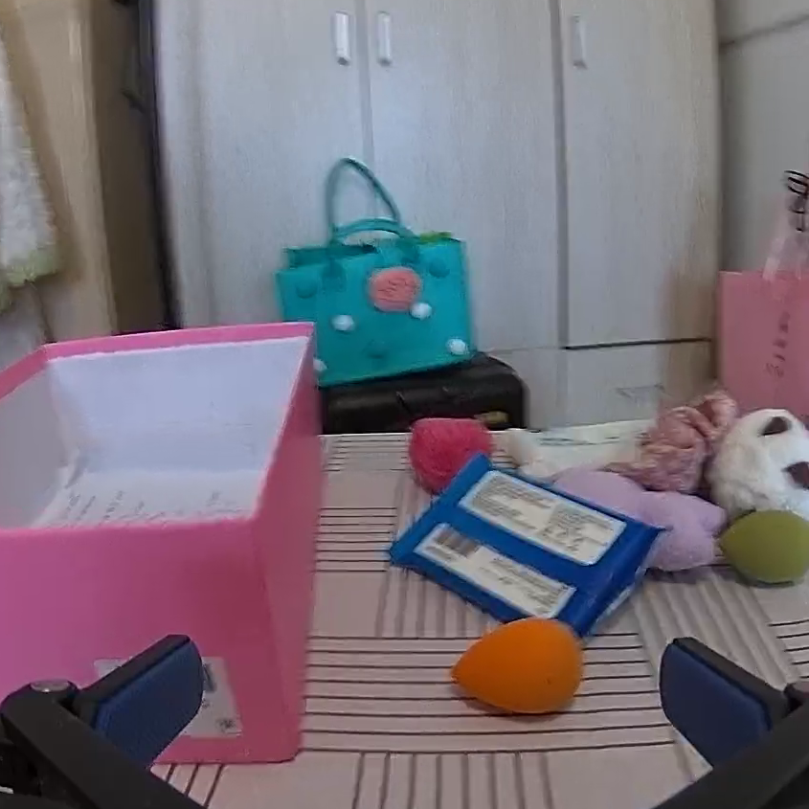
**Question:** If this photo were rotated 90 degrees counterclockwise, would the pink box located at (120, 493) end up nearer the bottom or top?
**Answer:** bottom

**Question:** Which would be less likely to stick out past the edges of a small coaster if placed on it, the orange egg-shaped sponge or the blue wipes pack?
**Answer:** the orange egg-shaped sponge

